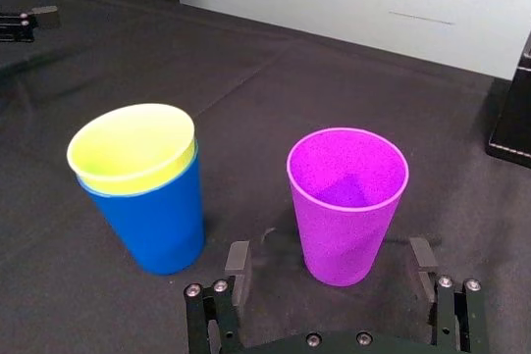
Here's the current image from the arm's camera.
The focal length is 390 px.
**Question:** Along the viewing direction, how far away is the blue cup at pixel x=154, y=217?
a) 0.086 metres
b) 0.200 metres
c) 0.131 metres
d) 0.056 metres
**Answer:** b)

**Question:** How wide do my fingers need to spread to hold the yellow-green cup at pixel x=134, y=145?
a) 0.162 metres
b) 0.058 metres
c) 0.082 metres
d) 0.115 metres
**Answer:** b)

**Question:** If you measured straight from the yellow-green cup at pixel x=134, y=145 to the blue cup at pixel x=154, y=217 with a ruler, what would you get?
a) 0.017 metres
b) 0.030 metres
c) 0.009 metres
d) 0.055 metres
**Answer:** d)

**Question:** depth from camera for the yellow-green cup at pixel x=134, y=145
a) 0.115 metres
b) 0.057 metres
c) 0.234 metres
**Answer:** c)

